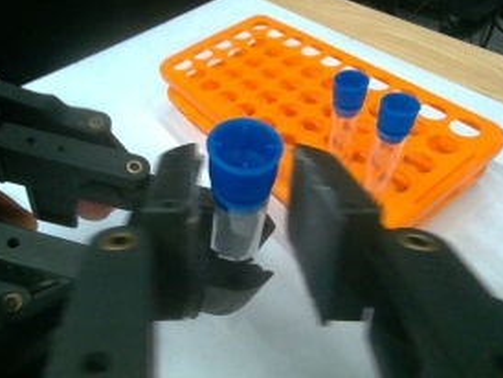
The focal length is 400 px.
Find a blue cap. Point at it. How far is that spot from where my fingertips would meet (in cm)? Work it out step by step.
Where the fingertips would meet: at (236, 180), depth ≈ 11.2 cm
Blue cap: at (401, 107), depth ≈ 17.0 cm
Ahead = object depth − fingertip depth = 17.0 − 11.2 = 5.8 cm
Right of the fingertips ≈ 7.5 cm
Down from the fingertips ≈ -2.8 cm
Distance = √(ahead² + right² + down²) = √(5.8² + 7.5² + (-2.8)²) = 9.9 cm
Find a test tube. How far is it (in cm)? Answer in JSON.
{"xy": [245, 144], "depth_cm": 7.7}
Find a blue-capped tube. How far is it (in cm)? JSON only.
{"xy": [349, 81], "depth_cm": 18.6}
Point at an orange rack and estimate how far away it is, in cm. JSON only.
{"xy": [257, 70], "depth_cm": 32.7}
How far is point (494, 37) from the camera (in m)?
1.447
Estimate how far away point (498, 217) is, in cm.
25.5
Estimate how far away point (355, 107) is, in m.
0.189
